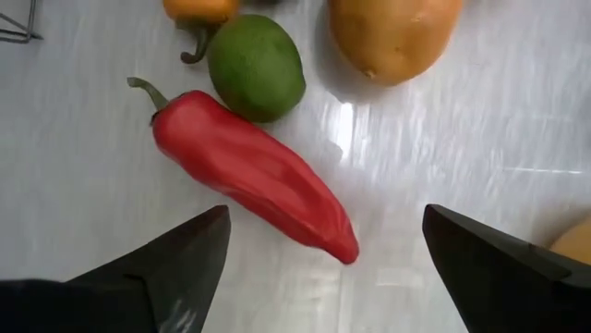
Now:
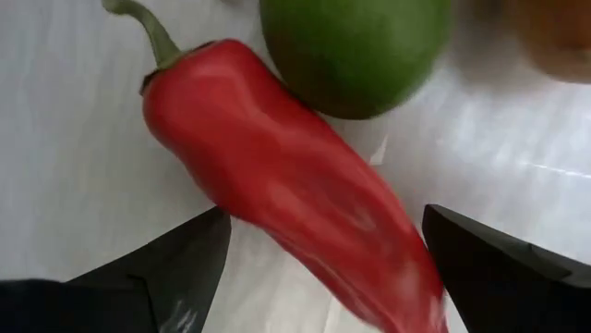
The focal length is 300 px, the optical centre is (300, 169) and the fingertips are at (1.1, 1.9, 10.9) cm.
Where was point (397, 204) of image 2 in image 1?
[304, 164]
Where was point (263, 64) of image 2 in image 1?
[215, 100]
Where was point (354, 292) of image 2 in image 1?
[294, 223]
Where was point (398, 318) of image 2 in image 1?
[321, 230]
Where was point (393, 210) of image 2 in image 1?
[303, 167]
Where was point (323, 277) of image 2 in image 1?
[274, 220]
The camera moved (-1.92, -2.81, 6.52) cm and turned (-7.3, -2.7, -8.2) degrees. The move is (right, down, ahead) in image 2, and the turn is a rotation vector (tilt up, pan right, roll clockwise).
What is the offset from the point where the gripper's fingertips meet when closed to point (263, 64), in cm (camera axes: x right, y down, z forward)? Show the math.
In image 1: (215, 100)
Lens distortion: small
With the camera's turn undone = (215, 100) rotated by (7.3, 2.7, 8.2) degrees = (241, 49)
Disparity in x = 241 - 263 = -22 px
Pixels from centre = 241 - 300 = -59 px
Depth = (focal length × move right - pixels from centre × move ahead) / disparity = (300 × (-1.92) - (-59) × 6.52) / (-22) = (-576 - (-384.68)) / (-22) = -191.32 / (-22) = 8.7 cm
Right of the camera = (x - centre x) × depth / focal length = (263 - 300) × 8.7 / 300 = -1.1 cm
Down from the camera = (y - centre y) × depth / focal length = (64 - 169) × 8.7 / 300 = -3.0 cm
Offset = (right, down, depth) - fingertips = (-1.1, -3.0, 8.7) - (1.1, 1.9, 10.9) = (-2.2, -4.9, -2.2) cm
Between the fingers? no
